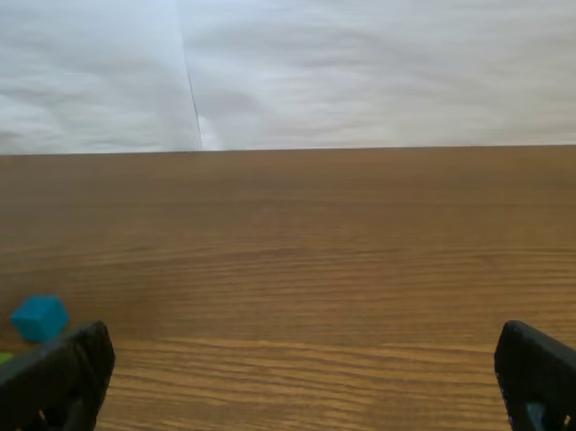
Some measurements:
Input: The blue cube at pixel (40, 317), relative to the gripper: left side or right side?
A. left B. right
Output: A.
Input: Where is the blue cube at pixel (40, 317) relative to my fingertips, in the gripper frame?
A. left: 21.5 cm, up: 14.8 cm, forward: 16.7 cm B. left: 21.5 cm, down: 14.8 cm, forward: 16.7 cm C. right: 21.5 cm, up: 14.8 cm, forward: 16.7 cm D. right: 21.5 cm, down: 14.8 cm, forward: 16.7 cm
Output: B.
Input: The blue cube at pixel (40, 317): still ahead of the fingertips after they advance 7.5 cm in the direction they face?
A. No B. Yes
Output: B.
